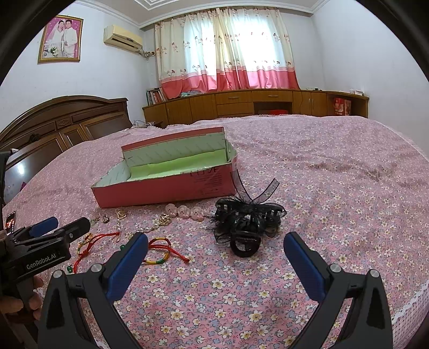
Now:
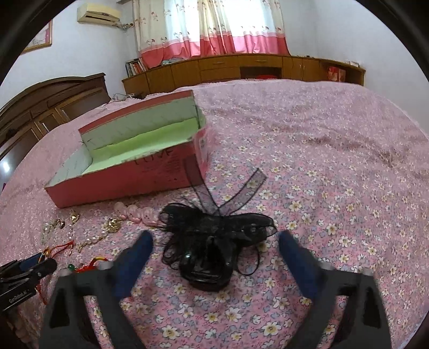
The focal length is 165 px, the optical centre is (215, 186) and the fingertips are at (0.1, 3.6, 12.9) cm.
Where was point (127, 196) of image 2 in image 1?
[173, 201]
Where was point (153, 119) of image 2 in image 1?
[189, 147]
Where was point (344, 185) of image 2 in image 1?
[333, 193]
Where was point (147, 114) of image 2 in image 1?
[184, 143]
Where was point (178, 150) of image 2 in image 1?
[222, 169]
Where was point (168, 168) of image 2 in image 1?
[212, 181]
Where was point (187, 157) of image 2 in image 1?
[227, 174]
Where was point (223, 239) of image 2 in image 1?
[256, 215]
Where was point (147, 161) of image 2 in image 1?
[199, 174]
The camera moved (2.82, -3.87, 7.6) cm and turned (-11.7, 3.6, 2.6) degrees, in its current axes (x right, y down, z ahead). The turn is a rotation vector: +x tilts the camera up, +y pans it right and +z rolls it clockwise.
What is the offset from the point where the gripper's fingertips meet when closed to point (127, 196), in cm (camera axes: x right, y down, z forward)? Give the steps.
Same point in image 1: (173, 201)
Lens distortion: too large to triangulate
Depth by eye ~ 19.3 cm
Right of the camera ~ -11.5 cm
Down from the camera ~ 1.4 cm
From the fingertips = (right, down, depth) - fingertips = (-11.5, 1.4, 19.3) - (0.1, 3.6, 12.9) = (-11.6, -2.2, 6.4) cm
If I closed now, would that point be between the fingertips? no
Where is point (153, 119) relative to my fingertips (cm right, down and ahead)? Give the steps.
Same point in image 1: (189, 147)
Lens distortion: too large to triangulate
Depth by eye ~ 27.9 cm
Right of the camera ~ -11.8 cm
Down from the camera ~ -12.7 cm
From the fingertips = (right, down, depth) - fingertips = (-11.8, -12.7, 27.9) - (0.1, 3.6, 12.9) = (-11.9, -16.3, 15.0) cm
If I closed now, would that point be between the fingertips? no
